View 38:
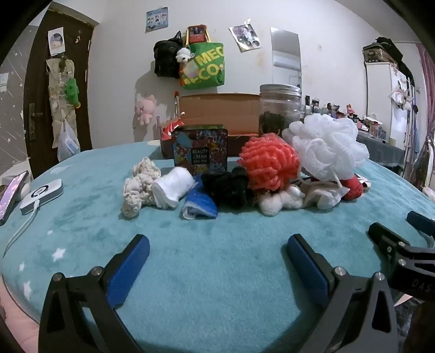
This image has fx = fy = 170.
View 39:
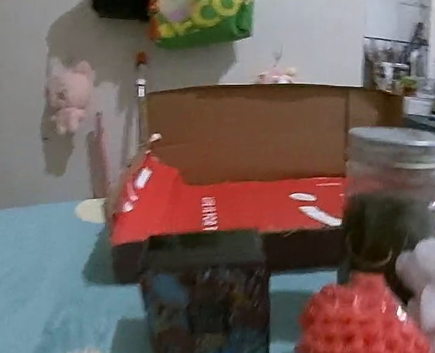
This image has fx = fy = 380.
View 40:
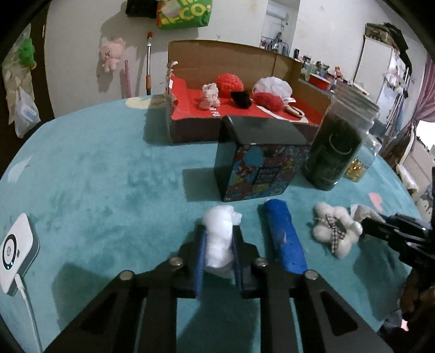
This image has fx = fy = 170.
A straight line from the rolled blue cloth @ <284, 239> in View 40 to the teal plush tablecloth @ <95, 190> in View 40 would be eighteen centimetres long.
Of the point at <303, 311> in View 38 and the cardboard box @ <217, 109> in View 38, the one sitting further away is the cardboard box @ <217, 109> in View 38.
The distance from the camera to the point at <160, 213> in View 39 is thirty-eight centimetres.
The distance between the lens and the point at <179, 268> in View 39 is eighteen centimetres.
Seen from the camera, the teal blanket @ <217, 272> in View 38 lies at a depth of nine centimetres.
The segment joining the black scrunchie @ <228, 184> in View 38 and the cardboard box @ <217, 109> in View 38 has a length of forty-three centimetres.
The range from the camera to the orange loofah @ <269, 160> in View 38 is thirteen centimetres.
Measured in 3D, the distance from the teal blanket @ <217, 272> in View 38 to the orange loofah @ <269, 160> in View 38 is nine centimetres.
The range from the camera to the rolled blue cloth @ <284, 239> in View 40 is eleven centimetres.
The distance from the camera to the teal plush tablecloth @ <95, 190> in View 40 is fourteen centimetres.
